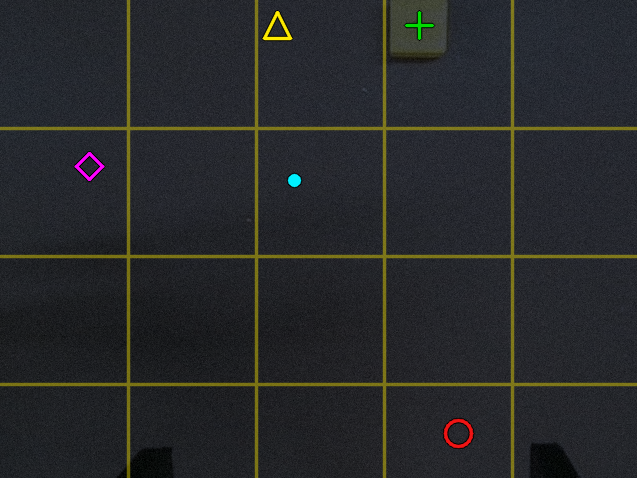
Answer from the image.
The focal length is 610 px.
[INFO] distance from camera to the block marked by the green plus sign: 517 mm
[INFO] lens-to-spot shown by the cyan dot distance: 605 mm
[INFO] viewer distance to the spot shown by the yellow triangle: 579 mm
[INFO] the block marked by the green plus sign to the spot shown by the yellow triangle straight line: 141 mm
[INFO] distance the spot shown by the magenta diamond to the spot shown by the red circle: 469 mm
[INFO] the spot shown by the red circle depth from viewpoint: 635 mm
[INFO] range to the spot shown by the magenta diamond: 631 mm
